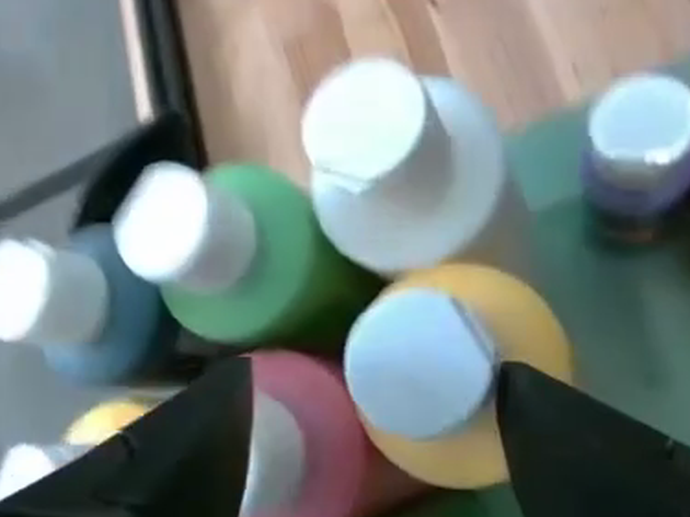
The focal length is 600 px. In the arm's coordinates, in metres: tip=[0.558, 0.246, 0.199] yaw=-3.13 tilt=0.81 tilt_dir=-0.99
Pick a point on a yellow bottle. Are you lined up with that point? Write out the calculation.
Yellow bottle: pixel (455, 374)
Spot straight below the gripper: (382, 401)
Error right in the picture ≈ 0.014 m
Error up in the picture ≈ 0.004 m
Picture right, in the arm's axes = (cos(yaw), sin(yaw)) = (cos(-3.13), sin(-3.13)) = (-1.000, -0.012)
Picture up, in the arm's axes = (-sin(yaw), cos(yaw)) = (0.012, -1.000)
Move = error right · picture right + error up · picture up = 0.014 · (-1.000, -0.012) + 0.004 · (0.012, -1.000) = (-0.014, -0.004) m
Target = tip + move = (0.558, 0.246) + (-0.014, -0.004) = (0.544, 0.242) m
Length of the move = √((-0.014)² + (-0.004)²) = 0.015 m
Lined up (within 0.02 m)? 0.015 < 0.02, so yes
